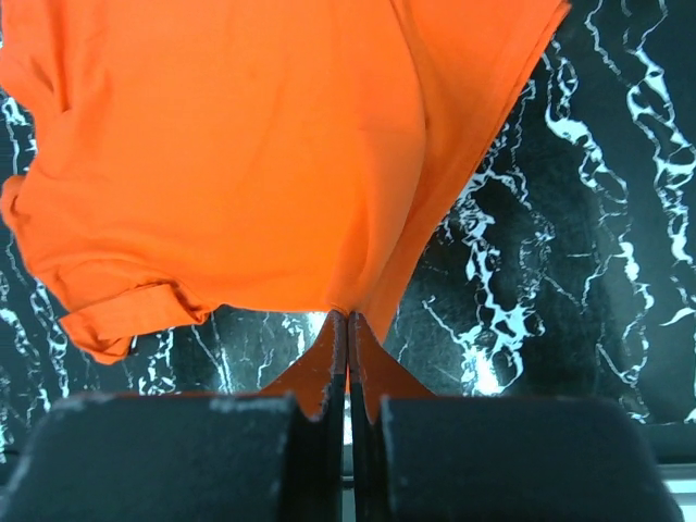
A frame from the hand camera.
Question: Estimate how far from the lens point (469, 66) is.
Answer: 31.4 cm

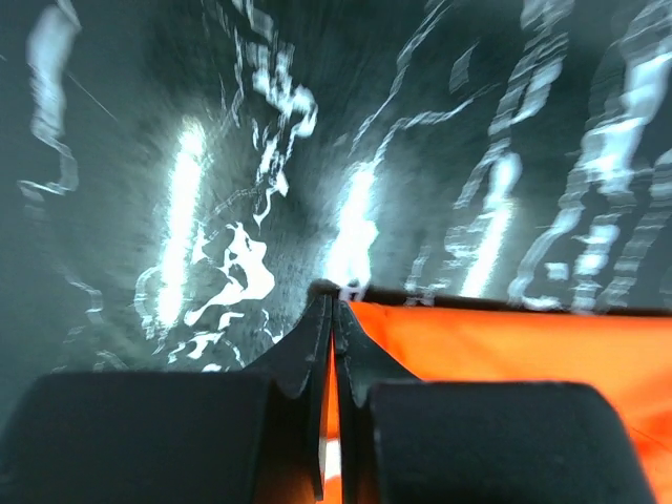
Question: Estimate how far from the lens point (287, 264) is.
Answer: 19.7 cm

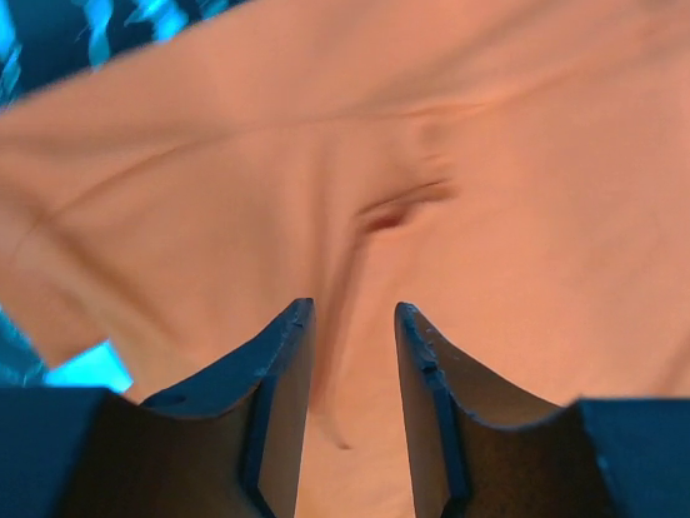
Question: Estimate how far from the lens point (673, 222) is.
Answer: 29.0 cm

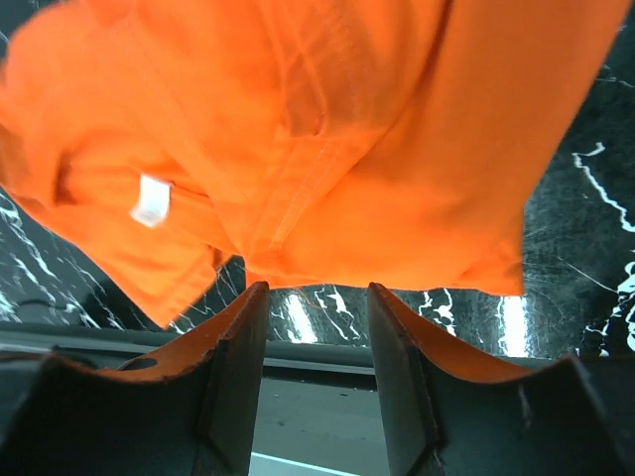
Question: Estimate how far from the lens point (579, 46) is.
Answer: 11.9 cm

